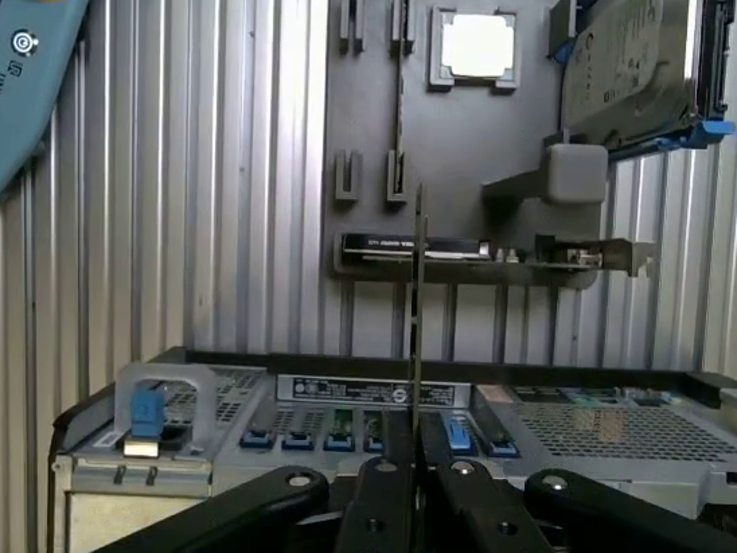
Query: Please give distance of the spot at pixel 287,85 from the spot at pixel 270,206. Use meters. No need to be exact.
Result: 0.09
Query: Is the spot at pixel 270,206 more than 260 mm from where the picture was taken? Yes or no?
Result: yes
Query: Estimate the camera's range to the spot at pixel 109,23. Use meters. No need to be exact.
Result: 0.38
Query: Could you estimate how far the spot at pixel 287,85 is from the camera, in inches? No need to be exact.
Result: 15
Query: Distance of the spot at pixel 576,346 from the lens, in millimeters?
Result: 411
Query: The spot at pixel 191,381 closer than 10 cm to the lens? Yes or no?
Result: no
